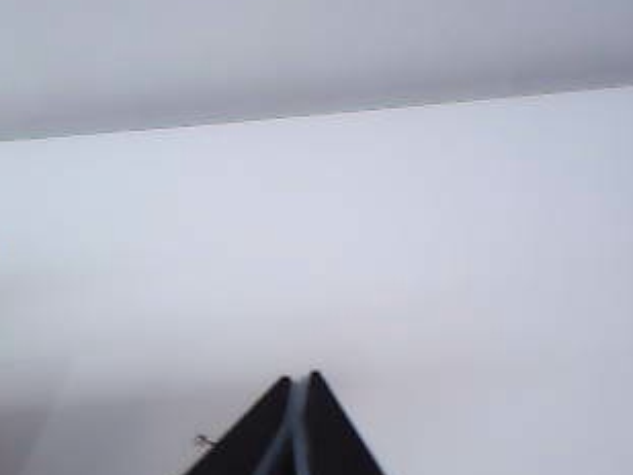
- Q: distance between the surface at column 218, row 394 and the surface at column 420, row 283?
- Close to 0.101 m.
- Q: distance between the surface at column 281, row 156 and the surface at column 593, row 107?
- Close to 0.184 m.
- Q: distance between the surface at column 525, row 3 and the surface at column 187, row 41?
- Close to 0.209 m.
- Hey, which is nearer the camera, the surface at column 377, row 342 or the surface at column 187, row 41?
- The surface at column 377, row 342 is nearer.
